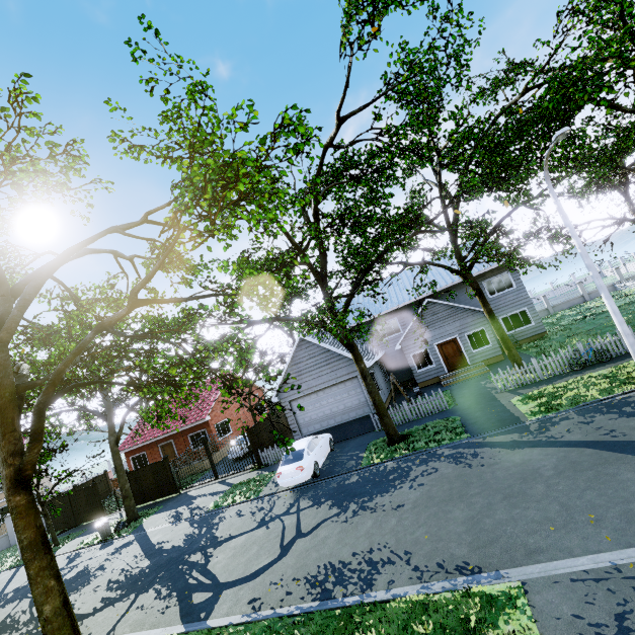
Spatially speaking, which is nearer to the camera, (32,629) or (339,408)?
(32,629)

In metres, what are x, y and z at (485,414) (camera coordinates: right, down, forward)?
(7.25, 4.20, 13.92)

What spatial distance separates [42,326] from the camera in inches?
787

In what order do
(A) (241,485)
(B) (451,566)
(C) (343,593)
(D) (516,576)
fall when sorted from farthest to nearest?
(A) (241,485)
(C) (343,593)
(B) (451,566)
(D) (516,576)

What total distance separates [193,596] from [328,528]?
13.8 feet

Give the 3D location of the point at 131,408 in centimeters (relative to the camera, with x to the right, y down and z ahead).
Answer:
(-1225, 602, 2150)

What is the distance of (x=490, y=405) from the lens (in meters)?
14.7

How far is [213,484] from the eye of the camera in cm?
2063

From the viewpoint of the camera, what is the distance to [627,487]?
6.84 m

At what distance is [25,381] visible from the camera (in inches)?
348

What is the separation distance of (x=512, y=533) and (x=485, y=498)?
152cm

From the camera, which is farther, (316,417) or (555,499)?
(316,417)

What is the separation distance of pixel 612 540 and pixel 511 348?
1284 cm

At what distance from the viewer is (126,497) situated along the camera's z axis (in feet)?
64.7

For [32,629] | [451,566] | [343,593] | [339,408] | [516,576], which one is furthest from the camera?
[339,408]

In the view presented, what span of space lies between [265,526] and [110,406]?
579 inches

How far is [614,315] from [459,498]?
8.68m

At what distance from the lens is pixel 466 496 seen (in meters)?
8.81

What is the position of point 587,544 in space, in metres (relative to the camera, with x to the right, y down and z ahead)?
(4.96, 4.16, 5.92)

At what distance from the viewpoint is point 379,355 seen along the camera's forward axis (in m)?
23.8

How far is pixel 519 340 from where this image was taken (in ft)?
79.5

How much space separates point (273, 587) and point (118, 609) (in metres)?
6.03
